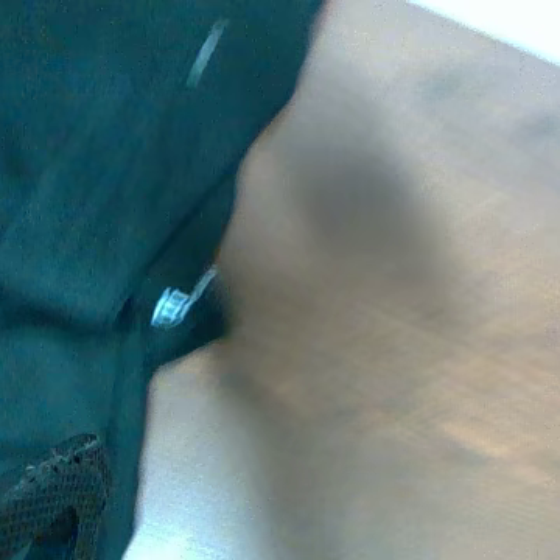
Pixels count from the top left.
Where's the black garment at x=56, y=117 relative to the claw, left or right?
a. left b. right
a
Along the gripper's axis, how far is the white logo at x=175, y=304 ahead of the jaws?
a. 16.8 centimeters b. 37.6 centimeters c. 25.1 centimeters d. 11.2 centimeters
a
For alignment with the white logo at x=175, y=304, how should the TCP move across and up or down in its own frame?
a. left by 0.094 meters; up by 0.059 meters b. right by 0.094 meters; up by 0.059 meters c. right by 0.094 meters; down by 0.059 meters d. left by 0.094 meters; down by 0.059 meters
d
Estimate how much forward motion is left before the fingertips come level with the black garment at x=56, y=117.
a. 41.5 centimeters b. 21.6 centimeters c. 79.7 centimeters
b
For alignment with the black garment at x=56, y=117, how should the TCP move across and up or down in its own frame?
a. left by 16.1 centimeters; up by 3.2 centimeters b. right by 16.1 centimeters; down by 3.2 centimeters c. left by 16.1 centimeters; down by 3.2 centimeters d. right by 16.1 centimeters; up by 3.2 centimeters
a
